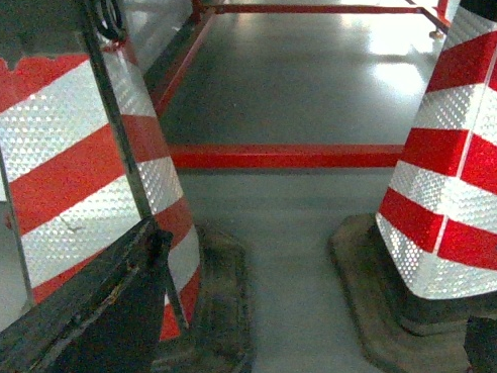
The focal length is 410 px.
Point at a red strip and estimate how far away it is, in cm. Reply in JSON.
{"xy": [87, 167], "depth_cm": 44.4}
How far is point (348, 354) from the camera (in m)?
0.64
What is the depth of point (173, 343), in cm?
56.1
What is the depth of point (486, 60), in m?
0.49
